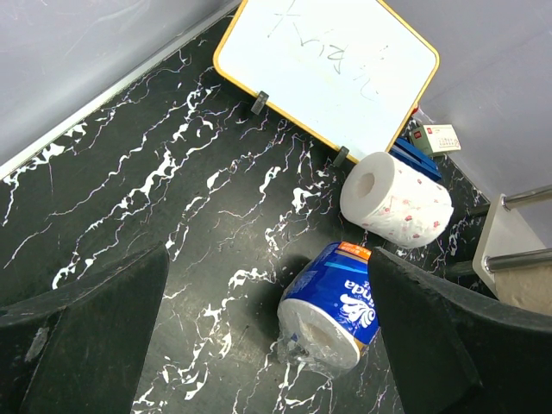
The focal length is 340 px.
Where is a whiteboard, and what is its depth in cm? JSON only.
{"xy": [340, 65], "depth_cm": 47.8}
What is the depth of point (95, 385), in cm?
9.0
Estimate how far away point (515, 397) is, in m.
0.062
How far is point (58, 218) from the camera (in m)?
0.328
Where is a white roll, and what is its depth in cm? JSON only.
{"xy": [392, 200], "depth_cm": 43.4}
